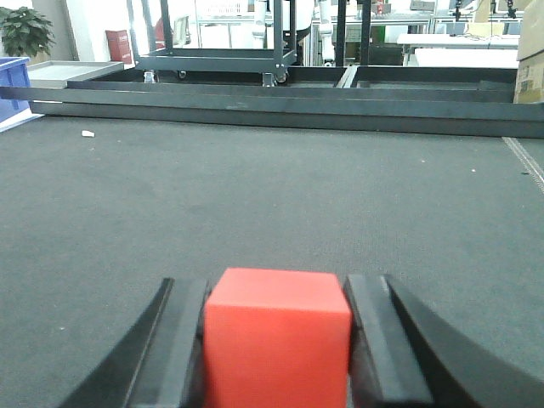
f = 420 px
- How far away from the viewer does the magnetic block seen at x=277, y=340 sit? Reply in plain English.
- Depth: 3.7 inches.
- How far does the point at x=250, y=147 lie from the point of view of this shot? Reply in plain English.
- 37.8 inches or so.
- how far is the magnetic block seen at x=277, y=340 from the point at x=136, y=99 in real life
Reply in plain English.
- It's about 45.1 inches.
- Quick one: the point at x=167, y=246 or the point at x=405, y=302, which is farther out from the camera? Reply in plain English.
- The point at x=167, y=246 is deeper.
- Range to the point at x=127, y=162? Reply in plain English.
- About 35.4 inches from the camera.
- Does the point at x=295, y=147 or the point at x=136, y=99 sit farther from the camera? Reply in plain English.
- Looks like the point at x=136, y=99.
